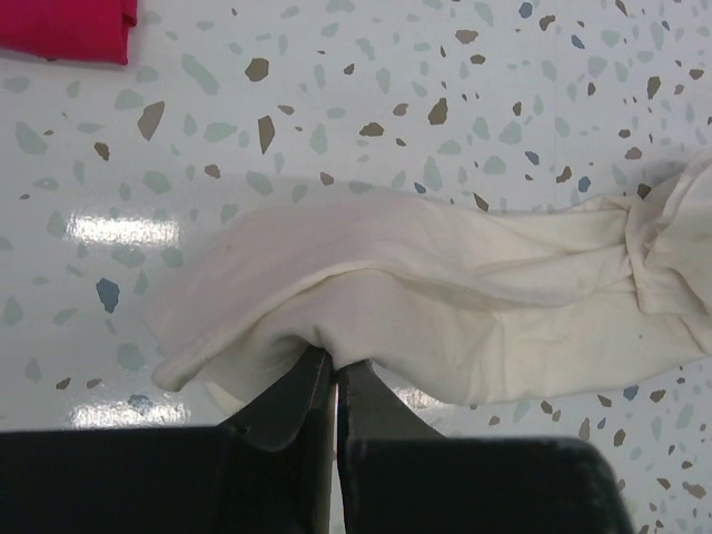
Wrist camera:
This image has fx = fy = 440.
[INFO] the point at (x=157, y=62) vs the point at (x=480, y=183) farther: the point at (x=480, y=183)
[INFO] depth to the point at (x=58, y=158): 26.6 cm
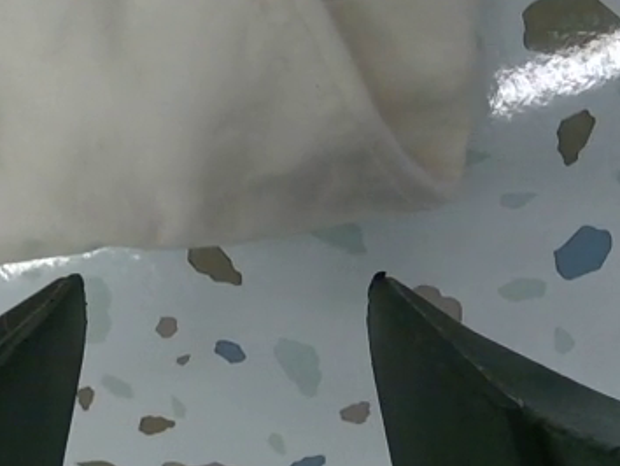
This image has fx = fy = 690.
[INFO] the point at (x=391, y=377) vs the point at (x=41, y=107) farther: the point at (x=41, y=107)
[INFO] depth to the point at (x=340, y=465): 22.4 cm
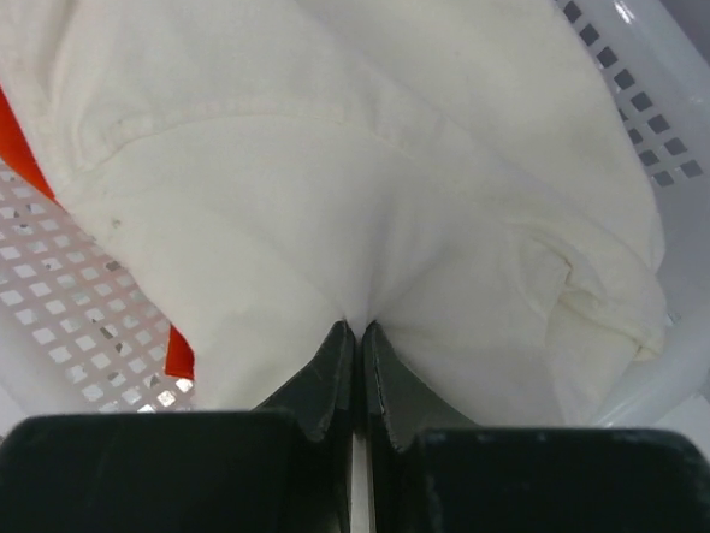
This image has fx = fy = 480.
[INFO] depth to the point at (x=574, y=353): 16.3 cm
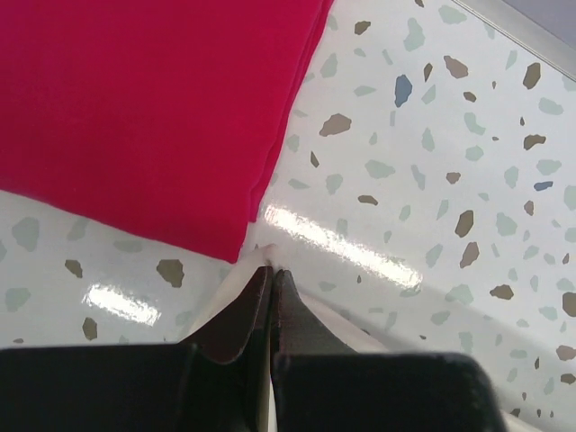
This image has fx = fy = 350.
[INFO] depth to the point at (x=387, y=155): 23.7 cm
